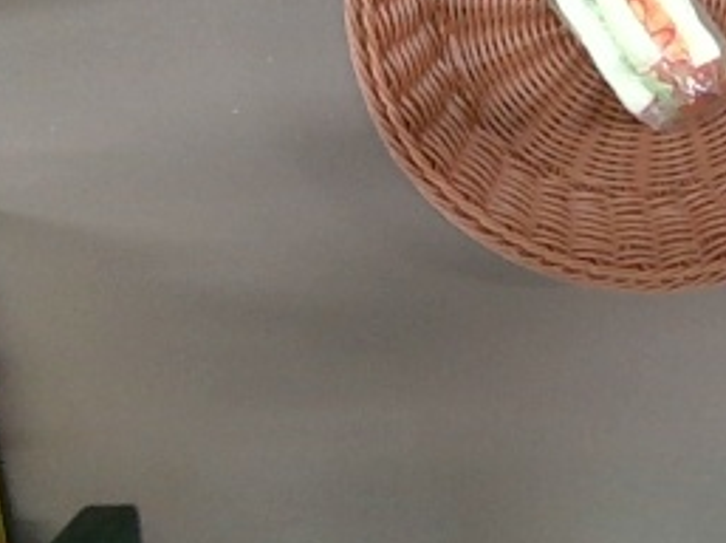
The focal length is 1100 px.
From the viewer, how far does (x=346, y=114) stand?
1.990 feet

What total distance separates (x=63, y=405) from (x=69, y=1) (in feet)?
0.802

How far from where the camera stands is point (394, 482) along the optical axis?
0.684m

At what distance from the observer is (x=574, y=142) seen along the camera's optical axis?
0.573m

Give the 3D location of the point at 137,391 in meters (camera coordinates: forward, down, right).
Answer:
(0.695, 0.070, -0.131)

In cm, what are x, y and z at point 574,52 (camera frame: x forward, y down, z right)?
(55.3, -11.3, 10.9)

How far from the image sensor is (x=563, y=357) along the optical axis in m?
0.633

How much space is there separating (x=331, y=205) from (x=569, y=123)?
143 mm

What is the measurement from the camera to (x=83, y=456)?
71.9 cm

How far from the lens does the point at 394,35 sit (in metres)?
0.542

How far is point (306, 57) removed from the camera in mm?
599

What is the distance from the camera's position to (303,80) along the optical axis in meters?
0.604

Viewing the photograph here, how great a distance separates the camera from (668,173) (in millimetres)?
570

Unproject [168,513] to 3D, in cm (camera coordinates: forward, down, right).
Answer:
(72.2, 14.7, -11.6)
